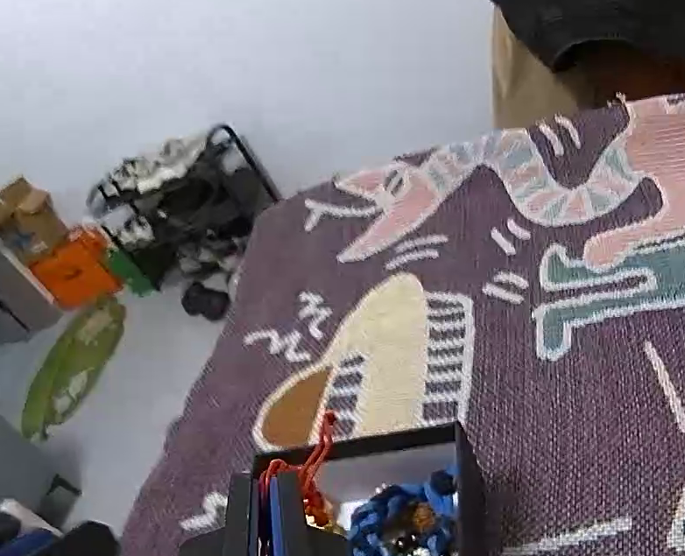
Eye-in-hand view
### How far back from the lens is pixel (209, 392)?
Maybe 381 mm.

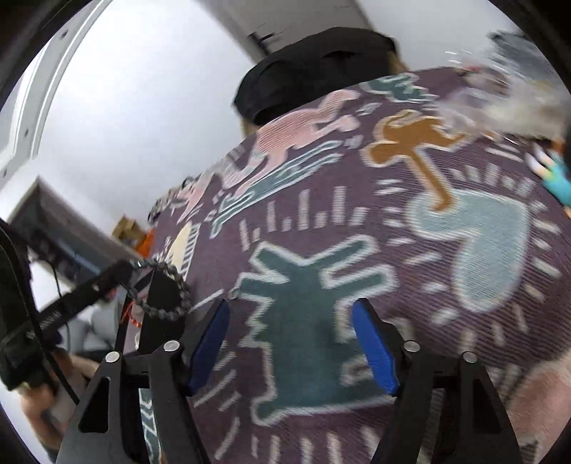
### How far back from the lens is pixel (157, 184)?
Maybe 1785 mm.

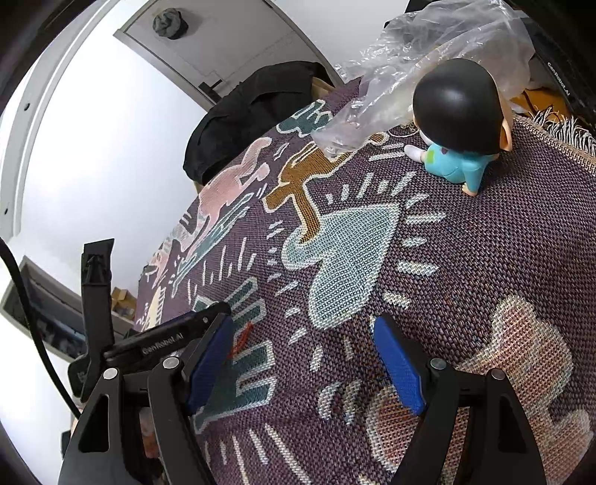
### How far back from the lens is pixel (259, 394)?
Maybe 149 mm.

